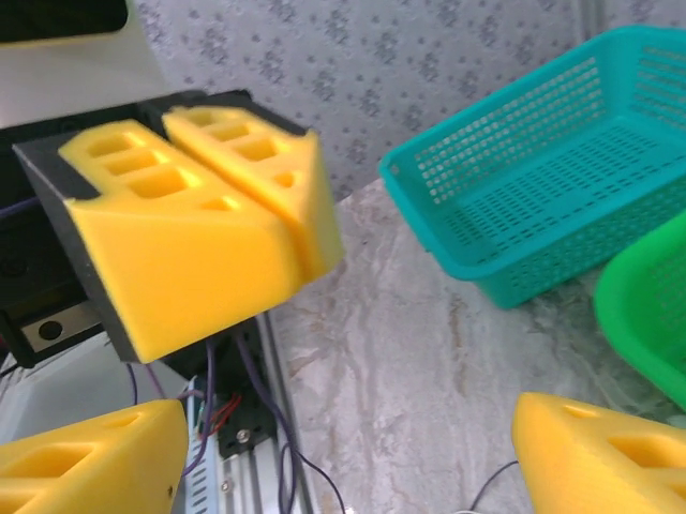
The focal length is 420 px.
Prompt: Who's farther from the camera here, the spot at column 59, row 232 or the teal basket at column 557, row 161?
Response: The teal basket at column 557, row 161.

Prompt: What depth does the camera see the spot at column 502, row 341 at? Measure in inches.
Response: 16 inches.

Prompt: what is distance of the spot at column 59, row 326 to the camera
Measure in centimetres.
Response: 13 centimetres.

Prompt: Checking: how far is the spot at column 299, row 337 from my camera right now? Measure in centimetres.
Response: 54 centimetres.

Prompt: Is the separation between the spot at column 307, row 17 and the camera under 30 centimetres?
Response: No.

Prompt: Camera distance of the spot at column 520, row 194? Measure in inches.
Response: 21 inches.

